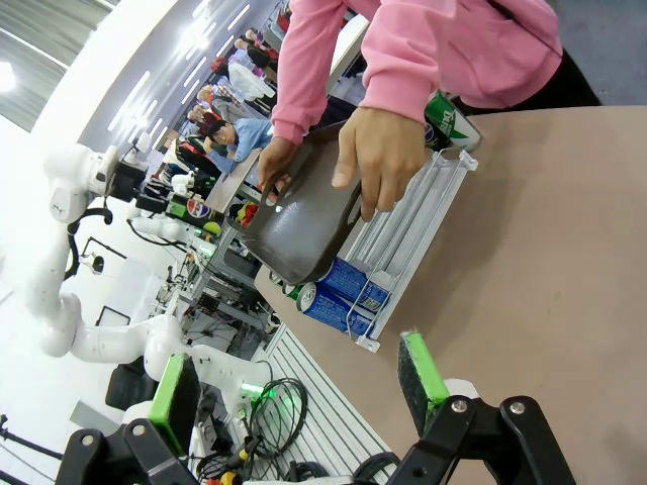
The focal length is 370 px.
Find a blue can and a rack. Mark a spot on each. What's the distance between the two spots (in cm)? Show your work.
Blue can: at (345, 280), depth ~ 56.9 cm
Rack: at (389, 247), depth ~ 69.5 cm
Offset across the image ~ 10.7 cm
Depth offset = 69.5 - 56.9 = 12.6 cm
Straight-line distance = sqrt(offset across the image**2 + depth offset**2) = sqrt(10.7**2 + 12.6**2) = 16.5 cm
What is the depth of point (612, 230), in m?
0.346
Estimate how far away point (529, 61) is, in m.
0.548
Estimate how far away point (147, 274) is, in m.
2.658
